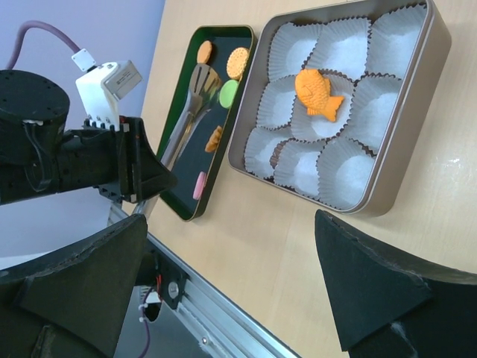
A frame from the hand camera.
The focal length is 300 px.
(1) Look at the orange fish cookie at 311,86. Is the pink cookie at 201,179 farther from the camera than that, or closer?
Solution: Farther
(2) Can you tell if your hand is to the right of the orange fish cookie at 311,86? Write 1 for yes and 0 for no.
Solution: 0
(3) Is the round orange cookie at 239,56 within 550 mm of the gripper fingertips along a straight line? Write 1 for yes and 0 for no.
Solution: 1
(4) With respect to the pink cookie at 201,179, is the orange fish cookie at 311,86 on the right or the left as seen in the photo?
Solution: Right
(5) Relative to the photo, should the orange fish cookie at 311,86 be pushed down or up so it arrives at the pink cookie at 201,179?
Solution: Down
